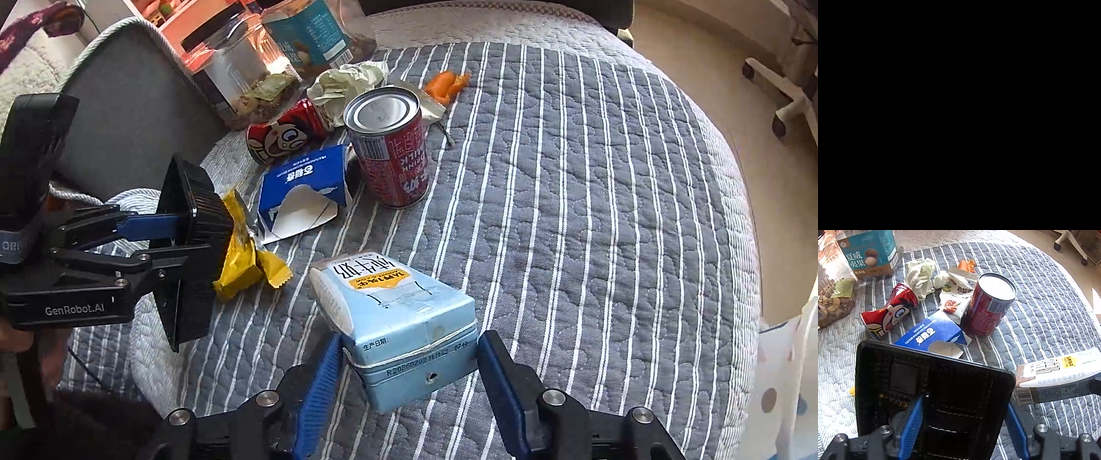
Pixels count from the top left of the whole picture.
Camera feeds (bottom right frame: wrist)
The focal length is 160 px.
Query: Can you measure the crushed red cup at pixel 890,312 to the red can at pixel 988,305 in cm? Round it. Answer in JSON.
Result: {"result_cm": 13}
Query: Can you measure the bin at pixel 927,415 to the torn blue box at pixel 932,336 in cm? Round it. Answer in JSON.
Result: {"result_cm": 12}
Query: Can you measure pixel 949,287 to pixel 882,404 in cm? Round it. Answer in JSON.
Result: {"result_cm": 22}
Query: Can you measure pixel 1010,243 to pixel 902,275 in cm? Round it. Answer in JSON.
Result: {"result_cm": 30}
